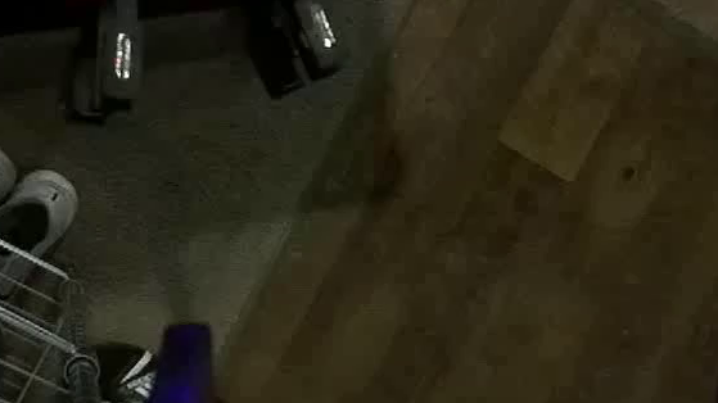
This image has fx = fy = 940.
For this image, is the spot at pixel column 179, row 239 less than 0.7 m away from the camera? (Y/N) N
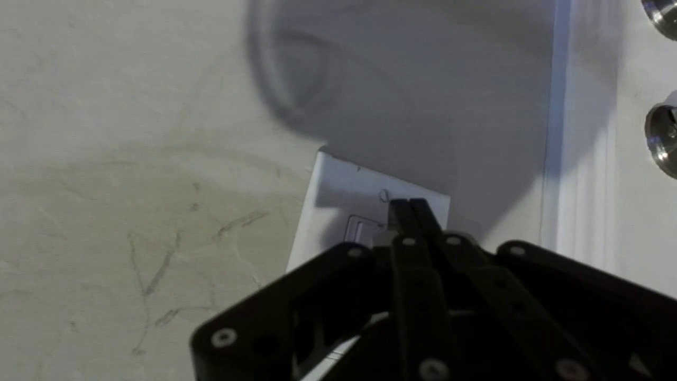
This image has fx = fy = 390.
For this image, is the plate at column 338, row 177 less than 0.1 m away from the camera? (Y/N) N
